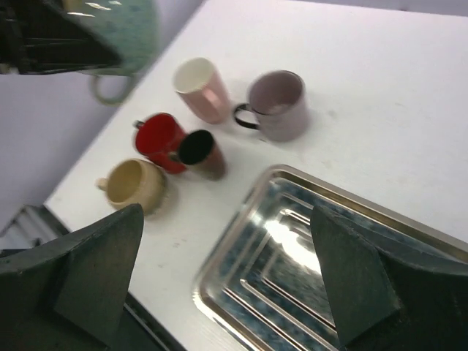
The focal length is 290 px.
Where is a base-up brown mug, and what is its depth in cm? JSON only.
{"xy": [199, 153], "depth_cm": 49.9}
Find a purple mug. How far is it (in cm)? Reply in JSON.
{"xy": [276, 95], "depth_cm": 50.8}
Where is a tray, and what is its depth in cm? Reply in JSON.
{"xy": [259, 284], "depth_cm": 41.4}
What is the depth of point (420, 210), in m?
0.38
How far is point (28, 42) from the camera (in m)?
0.23
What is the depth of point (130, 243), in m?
0.13
